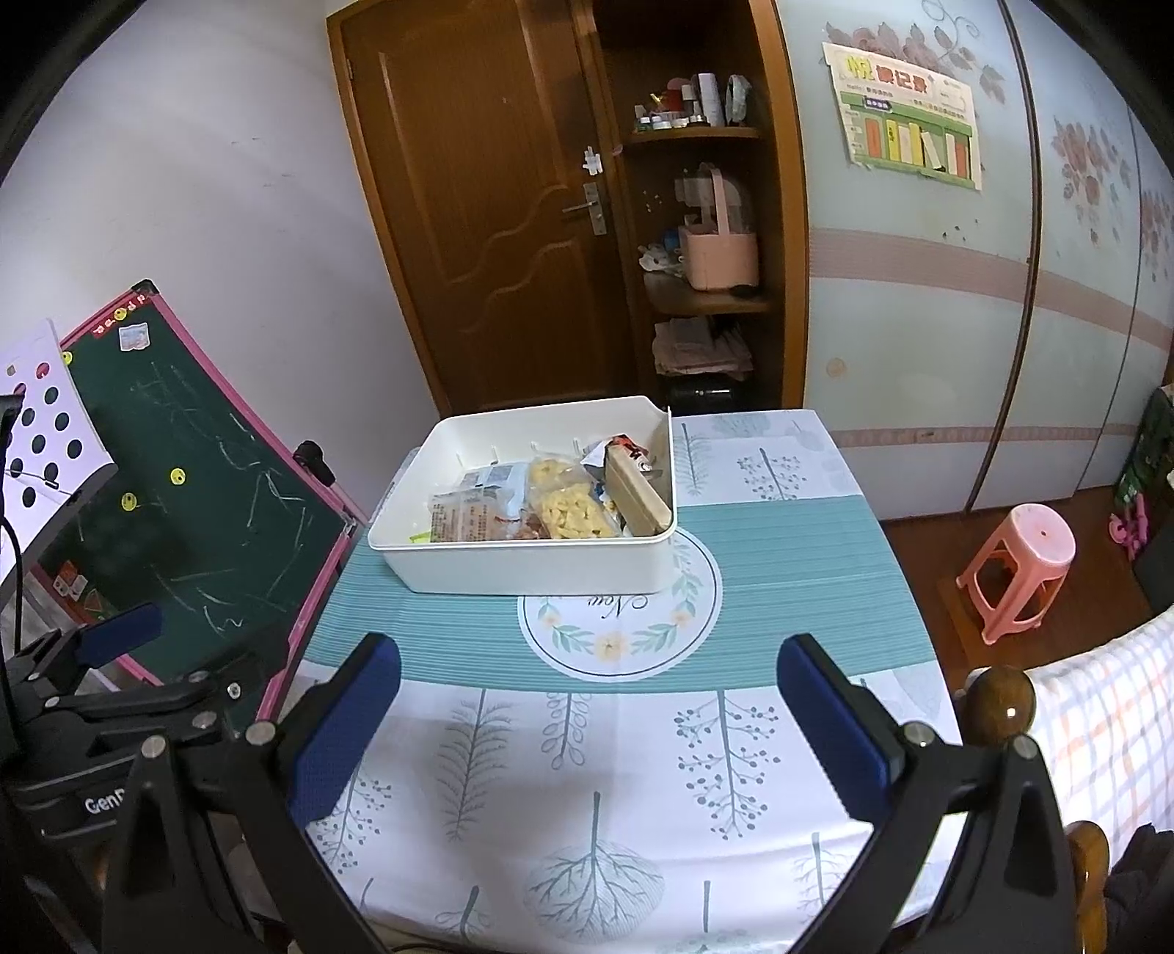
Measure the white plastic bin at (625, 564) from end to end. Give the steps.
Real size ≈ 33.3 cm
Edges: (381, 507), (674, 493)
Apparent size = √((674 − 381)² + (507 − 493)²) = 293 px
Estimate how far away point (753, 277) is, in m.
0.939
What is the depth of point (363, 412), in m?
1.311
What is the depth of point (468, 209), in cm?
126.7
